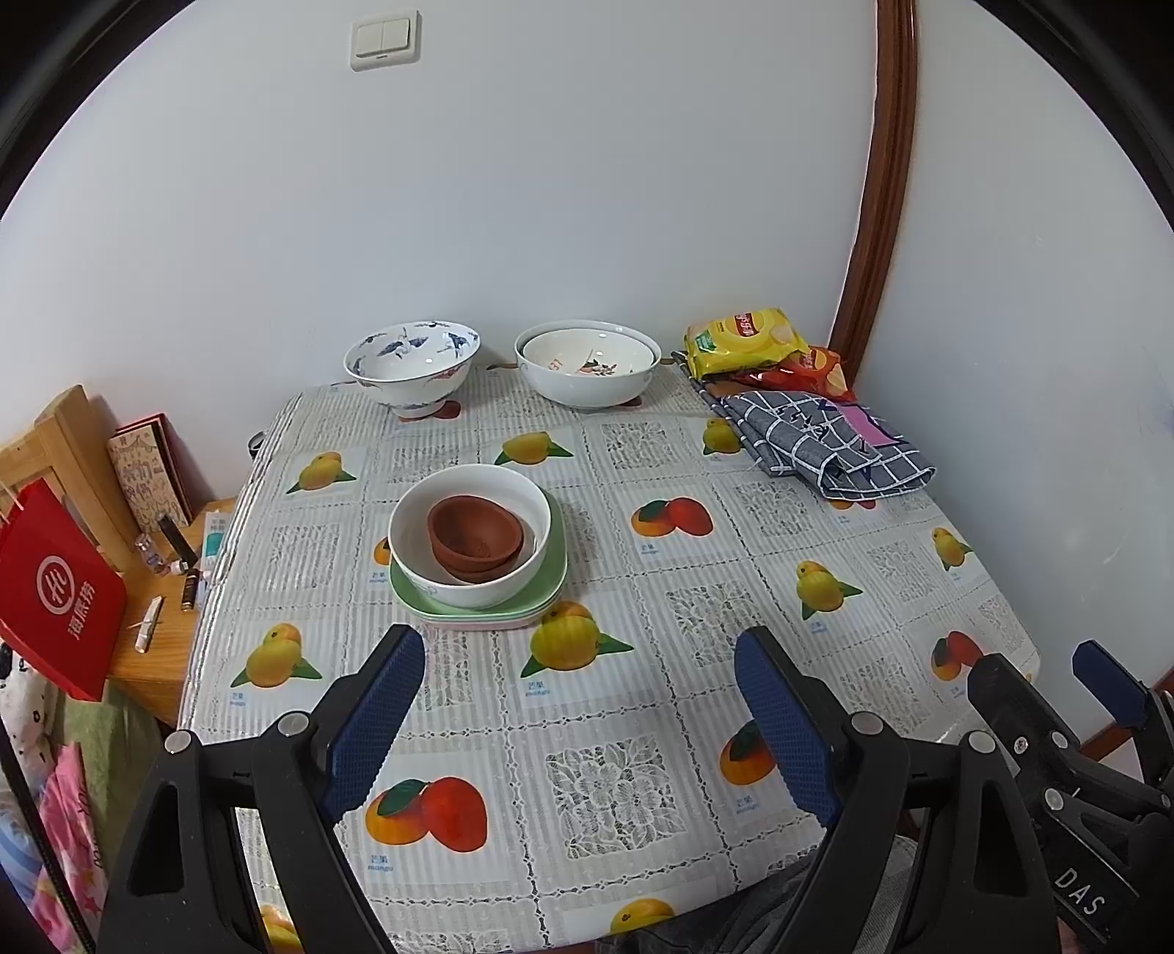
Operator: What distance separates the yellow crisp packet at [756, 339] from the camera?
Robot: 59.8cm.
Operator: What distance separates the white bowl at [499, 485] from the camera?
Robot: 36.7cm.
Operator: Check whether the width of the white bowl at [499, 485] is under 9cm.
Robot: No.
